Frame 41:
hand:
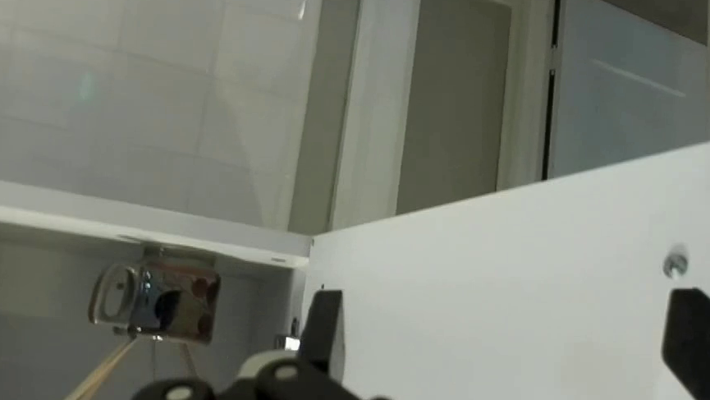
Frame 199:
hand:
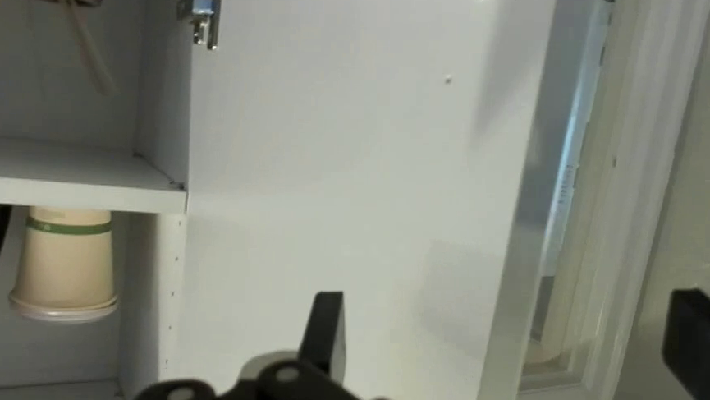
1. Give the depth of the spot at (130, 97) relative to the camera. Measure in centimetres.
~71.2cm.
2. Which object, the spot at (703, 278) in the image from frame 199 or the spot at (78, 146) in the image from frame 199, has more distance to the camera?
The spot at (703, 278) in the image from frame 199.
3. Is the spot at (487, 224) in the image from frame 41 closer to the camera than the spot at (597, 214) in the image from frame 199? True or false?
True.
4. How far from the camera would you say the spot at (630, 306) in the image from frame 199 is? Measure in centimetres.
~122.2cm.
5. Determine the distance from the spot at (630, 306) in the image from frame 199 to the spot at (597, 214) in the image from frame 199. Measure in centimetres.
~20.6cm.
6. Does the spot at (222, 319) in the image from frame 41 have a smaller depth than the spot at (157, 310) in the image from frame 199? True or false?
False.
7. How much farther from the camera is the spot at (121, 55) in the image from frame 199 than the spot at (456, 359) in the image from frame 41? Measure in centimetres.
39.4cm.
